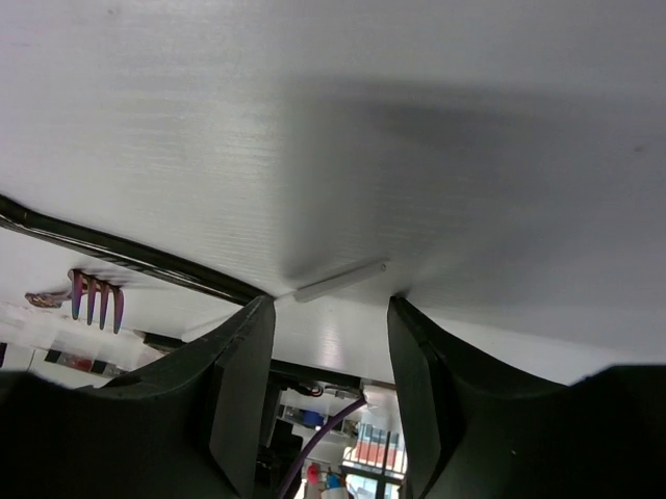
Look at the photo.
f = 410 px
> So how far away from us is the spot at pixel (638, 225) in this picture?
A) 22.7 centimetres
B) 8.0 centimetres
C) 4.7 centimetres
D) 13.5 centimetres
B) 8.0 centimetres
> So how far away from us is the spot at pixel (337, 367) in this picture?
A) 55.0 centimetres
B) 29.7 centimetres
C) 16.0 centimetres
B) 29.7 centimetres
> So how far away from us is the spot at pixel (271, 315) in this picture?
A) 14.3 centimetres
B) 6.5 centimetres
A) 14.3 centimetres
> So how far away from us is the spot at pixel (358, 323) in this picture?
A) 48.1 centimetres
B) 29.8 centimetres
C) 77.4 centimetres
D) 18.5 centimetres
D) 18.5 centimetres
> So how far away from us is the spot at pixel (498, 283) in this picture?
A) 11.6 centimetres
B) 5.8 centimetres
A) 11.6 centimetres
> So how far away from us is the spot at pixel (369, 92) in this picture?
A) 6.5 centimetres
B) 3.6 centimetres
A) 6.5 centimetres
